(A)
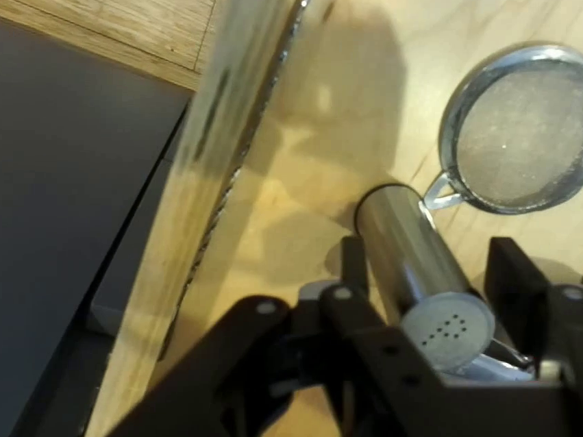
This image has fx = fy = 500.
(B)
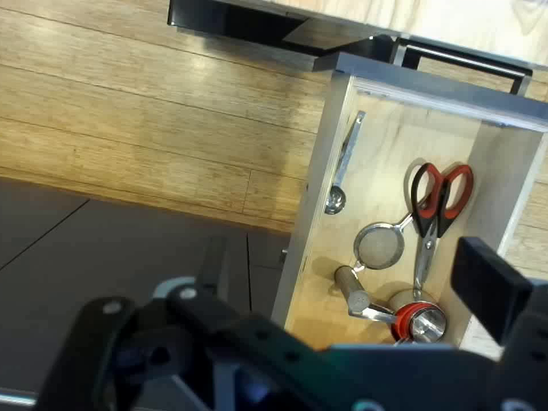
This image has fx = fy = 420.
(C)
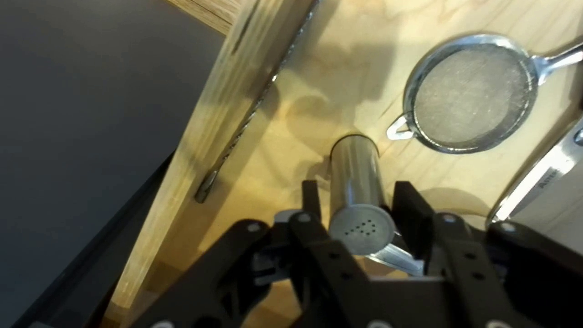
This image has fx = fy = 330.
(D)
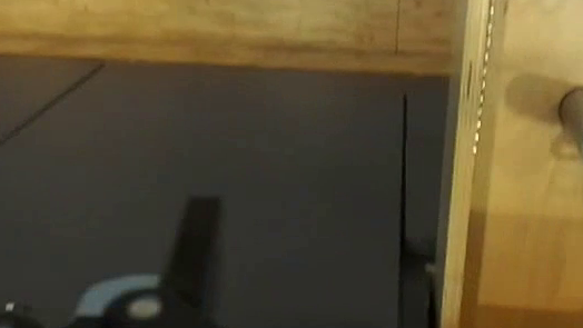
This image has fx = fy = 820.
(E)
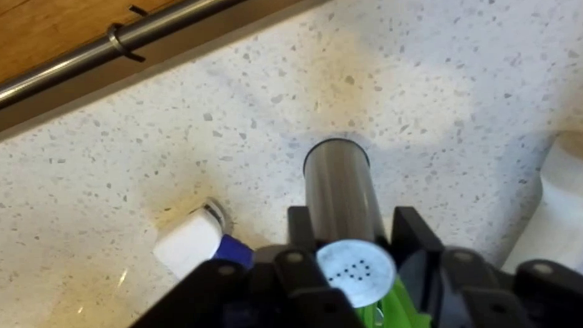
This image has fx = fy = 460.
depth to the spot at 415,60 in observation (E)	0.23m
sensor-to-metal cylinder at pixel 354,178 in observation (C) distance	0.18m
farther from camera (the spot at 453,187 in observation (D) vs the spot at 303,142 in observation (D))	the spot at 303,142 in observation (D)
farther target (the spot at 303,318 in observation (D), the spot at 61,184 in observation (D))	the spot at 61,184 in observation (D)
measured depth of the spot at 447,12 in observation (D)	1.18m
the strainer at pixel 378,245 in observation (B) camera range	0.64m
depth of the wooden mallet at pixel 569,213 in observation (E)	0.23m
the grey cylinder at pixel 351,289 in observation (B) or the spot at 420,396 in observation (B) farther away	the grey cylinder at pixel 351,289 in observation (B)
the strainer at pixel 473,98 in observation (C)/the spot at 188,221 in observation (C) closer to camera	the strainer at pixel 473,98 in observation (C)
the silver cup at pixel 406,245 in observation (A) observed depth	0.18m
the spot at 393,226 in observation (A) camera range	0.19m
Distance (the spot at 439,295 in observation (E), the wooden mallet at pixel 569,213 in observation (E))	0.14m
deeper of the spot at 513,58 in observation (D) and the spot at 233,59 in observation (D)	the spot at 233,59 in observation (D)
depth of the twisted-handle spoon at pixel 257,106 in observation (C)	0.22m
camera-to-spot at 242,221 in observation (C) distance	0.12m
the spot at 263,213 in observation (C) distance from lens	0.27m
